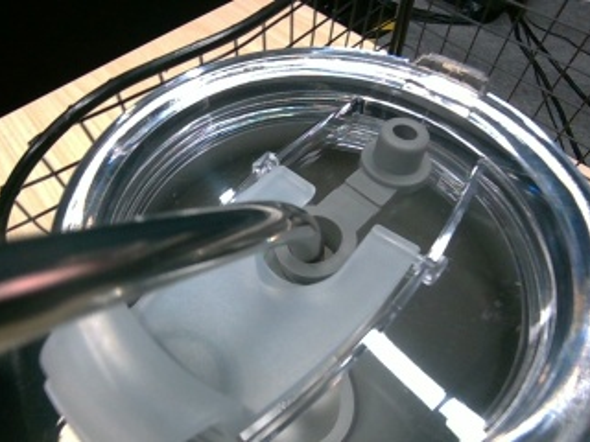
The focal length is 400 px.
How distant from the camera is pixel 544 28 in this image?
1.326m

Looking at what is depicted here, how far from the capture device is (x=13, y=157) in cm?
30.5

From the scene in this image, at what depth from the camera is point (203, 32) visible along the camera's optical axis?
393 millimetres

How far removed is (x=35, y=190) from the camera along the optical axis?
28.7 cm

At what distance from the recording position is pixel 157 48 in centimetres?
38.0

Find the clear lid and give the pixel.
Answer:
(450, 304)

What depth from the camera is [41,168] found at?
0.298m

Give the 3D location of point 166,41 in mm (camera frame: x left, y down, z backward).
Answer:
(126, -177, -385)

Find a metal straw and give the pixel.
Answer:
(109, 264)

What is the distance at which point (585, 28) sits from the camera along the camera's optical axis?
1330 millimetres

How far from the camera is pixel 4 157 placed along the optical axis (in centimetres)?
30.5
